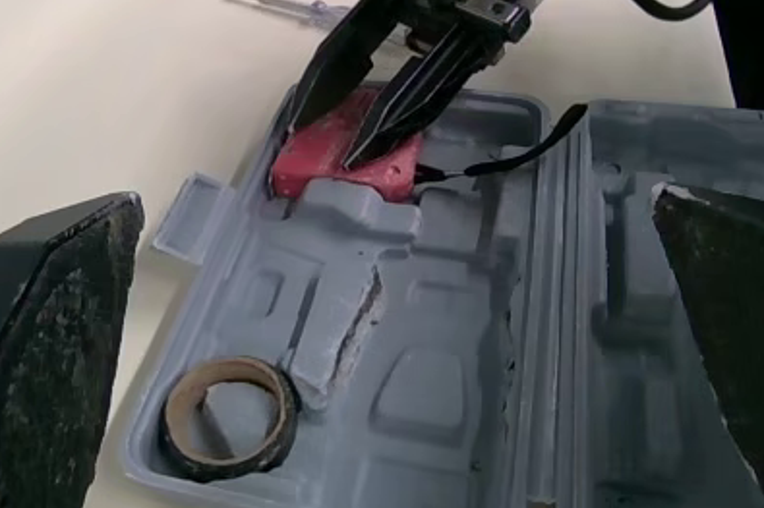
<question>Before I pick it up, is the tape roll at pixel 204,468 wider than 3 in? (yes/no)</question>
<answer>No</answer>
